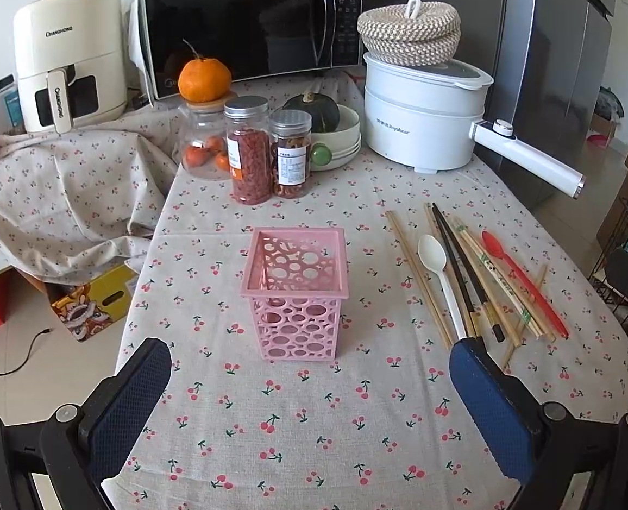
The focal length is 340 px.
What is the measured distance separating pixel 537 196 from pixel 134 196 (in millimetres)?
1219

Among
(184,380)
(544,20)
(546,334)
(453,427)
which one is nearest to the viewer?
(453,427)

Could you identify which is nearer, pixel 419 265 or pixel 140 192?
pixel 419 265

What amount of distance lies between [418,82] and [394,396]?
1.418 feet

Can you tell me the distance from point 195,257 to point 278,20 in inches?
19.10

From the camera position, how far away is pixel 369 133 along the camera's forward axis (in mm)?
574

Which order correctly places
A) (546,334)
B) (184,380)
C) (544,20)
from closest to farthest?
(184,380) → (546,334) → (544,20)

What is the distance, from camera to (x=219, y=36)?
494 mm

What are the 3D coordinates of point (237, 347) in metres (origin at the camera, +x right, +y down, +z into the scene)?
(-0.074, 0.090, 0.309)

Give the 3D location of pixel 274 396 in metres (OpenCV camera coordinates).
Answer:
(-0.034, 0.125, 0.273)

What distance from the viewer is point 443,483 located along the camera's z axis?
20.9 centimetres

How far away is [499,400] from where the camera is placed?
7.4 centimetres

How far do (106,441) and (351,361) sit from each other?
0.260 meters

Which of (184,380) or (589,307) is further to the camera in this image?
(589,307)

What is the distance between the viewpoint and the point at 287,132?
0.420 meters

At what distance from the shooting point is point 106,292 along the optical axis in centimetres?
62.3

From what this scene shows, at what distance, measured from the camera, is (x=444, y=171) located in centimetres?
56.6

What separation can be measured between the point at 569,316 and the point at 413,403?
0.797 ft

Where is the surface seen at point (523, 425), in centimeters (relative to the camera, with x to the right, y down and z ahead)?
(5.1, 4.2, 6.2)

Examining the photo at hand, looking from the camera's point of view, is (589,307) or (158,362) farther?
(589,307)

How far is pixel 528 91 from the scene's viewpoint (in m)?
0.547

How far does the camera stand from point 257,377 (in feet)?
0.939

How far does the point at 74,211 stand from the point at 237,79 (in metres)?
0.407
